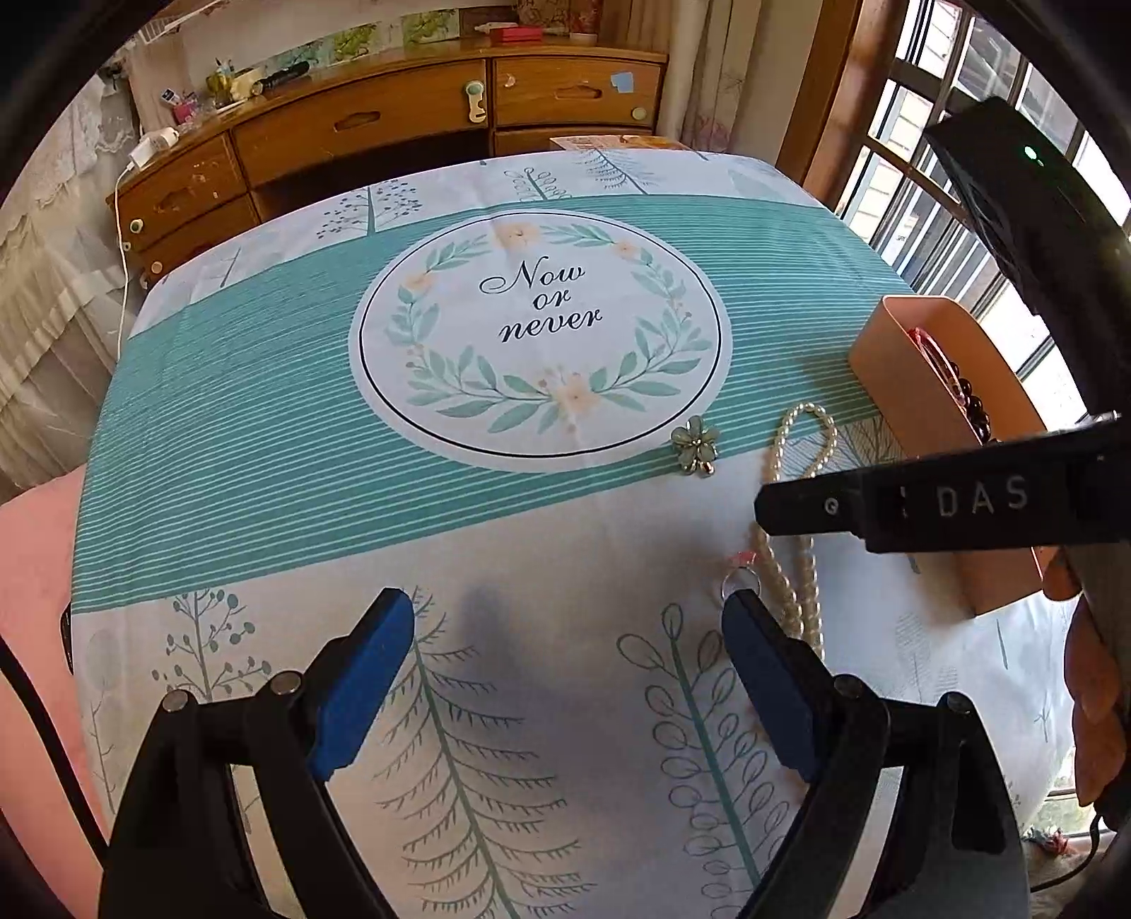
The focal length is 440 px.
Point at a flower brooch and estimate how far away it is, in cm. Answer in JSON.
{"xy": [698, 442], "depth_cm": 16.5}
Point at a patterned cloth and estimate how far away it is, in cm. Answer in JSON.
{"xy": [283, 495], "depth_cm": 16.0}
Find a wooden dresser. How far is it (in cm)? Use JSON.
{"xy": [396, 128], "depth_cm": 56.0}
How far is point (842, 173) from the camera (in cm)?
52.7
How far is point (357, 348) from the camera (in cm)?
19.7
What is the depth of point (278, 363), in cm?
19.3
